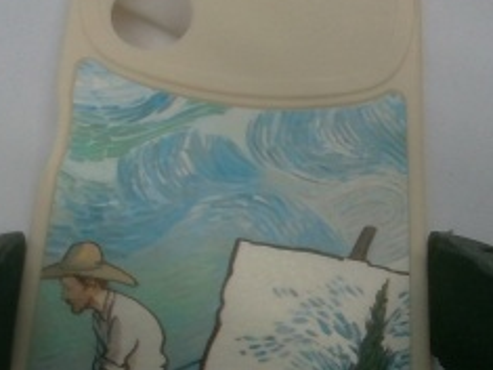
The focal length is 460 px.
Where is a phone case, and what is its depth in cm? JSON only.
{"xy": [221, 352], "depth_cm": 7.4}
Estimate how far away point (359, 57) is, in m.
0.092
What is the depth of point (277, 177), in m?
0.083
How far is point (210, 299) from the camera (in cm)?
7.6
